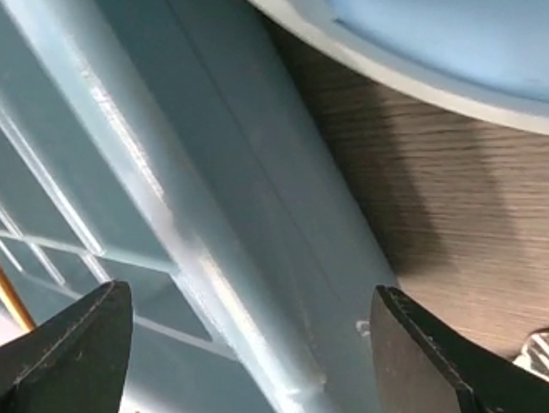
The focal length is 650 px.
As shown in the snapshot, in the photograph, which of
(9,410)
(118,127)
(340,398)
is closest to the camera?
(9,410)

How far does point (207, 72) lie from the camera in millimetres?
179

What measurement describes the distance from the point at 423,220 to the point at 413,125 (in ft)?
0.137

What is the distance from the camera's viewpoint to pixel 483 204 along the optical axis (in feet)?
0.699

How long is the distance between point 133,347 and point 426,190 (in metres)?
0.231

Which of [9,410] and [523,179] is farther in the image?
[523,179]

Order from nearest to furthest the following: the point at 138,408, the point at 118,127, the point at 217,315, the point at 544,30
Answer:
the point at 544,30, the point at 118,127, the point at 217,315, the point at 138,408

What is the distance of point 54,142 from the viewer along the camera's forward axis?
0.858ft

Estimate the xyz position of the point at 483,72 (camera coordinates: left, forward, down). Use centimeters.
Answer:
(-4.1, 12.8, -2.6)

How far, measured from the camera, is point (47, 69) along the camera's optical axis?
139 mm

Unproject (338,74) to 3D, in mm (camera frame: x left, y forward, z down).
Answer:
(-22, 222, -45)

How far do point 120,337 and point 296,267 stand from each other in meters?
0.071

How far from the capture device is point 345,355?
203 mm

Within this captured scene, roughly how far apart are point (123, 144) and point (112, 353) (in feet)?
0.152

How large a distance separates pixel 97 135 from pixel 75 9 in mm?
29

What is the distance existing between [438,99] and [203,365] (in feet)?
0.745

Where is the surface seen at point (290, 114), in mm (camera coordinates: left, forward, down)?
(-5, 211, -30)

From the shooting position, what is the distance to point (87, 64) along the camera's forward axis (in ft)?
0.437

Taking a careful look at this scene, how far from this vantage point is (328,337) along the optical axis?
19.7cm

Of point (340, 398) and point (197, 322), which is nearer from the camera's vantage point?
point (340, 398)

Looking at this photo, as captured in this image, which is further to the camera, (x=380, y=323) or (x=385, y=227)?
(x=385, y=227)

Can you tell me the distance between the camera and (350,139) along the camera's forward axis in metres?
0.239

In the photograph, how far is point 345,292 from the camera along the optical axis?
211 millimetres
